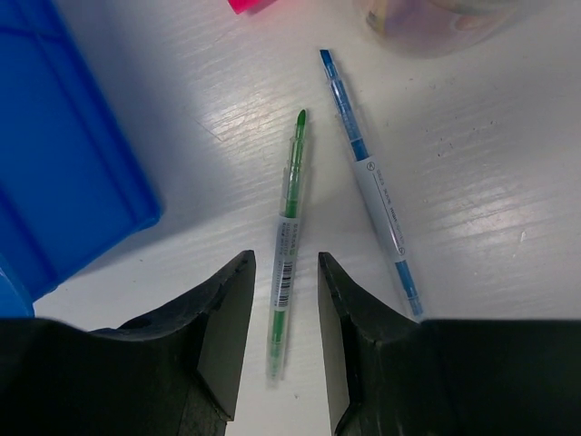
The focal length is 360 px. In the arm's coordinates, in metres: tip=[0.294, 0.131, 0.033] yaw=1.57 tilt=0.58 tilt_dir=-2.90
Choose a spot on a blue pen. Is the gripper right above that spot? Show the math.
Blue pen: at (372, 186)
Where the gripper would land: (292, 243)
Error right in the image ≈ 0.035 m
Error up in the image ≈ 0.029 m
Image right, in the arm's axes = (cos(yaw), sin(yaw)) = (cos(1.57), sin(1.57)) = (0.001, 1.000)
Image up, in the arm's axes = (-sin(yaw), cos(yaw)) = (-1.000, 0.001)
Move = error right × image right + error up × image up = 0.035 × (0.001, 1.000) + 0.029 × (-1.000, 0.001) = (-0.029, 0.035) m
Target = tip + move = (0.294, 0.131) + (-0.029, 0.035) = (0.265, 0.166) m
Distance to move = √((-0.029)² + 0.035²) = 0.045 m
Lined up (within 0.02 m)? 0.045 ≥ 0.02, so no
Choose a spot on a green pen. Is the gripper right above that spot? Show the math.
Green pen: at (289, 228)
Where the gripper would land: (292, 243)
Error right in the image ≈ -0.001 m
Error up in the image ≈ 0.008 m
Image right, in the arm's axes = (cos(yaw), sin(yaw)) = (cos(1.57), sin(1.57)) = (0.001, 1.000)
Image up, in the arm's axes = (-sin(yaw), cos(yaw)) = (-1.000, 0.001)
Move = error right × image right + error up × image up = -0.001 × (0.001, 1.000) + 0.008 × (-1.000, 0.001) = (-0.008, -0.001) m
Target = tip + move = (0.294, 0.131) + (-0.008, -0.001) = (0.286, 0.130) m
Distance to move = √((-0.008)² + (-0.001)²) = 0.008 m
Lined up (within 0.02 m)? 0.008 < 0.02, so yes
